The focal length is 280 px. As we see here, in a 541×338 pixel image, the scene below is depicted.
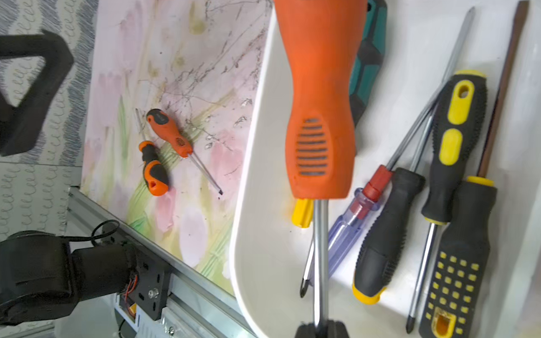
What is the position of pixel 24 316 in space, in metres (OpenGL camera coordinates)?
(-0.258, -0.148, -0.344)

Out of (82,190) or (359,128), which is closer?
(359,128)

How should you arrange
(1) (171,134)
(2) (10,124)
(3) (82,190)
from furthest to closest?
1. (3) (82,190)
2. (1) (171,134)
3. (2) (10,124)

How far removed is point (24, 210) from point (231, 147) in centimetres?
53.4

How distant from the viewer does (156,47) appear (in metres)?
0.45

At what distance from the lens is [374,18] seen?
180 mm

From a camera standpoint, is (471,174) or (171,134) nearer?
(471,174)

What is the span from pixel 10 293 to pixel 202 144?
0.23 meters

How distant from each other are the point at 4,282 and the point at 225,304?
0.22m

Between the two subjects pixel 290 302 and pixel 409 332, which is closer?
pixel 409 332

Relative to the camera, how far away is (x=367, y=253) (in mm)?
174

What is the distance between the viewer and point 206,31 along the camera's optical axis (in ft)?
1.19

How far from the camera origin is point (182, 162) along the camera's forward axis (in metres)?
0.38

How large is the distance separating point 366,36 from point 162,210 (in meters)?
0.34

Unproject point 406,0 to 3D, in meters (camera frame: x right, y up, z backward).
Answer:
(0.098, 0.112, -0.190)

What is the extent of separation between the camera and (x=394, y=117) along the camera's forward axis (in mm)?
191

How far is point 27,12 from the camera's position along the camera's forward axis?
582 mm

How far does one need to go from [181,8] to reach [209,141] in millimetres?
184

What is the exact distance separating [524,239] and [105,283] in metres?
0.46

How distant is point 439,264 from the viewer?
5.70 inches

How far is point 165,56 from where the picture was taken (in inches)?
16.79

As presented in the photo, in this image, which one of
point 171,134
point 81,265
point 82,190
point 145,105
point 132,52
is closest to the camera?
point 171,134

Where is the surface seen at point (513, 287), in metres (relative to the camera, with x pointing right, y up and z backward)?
(0.093, -0.042, -0.092)
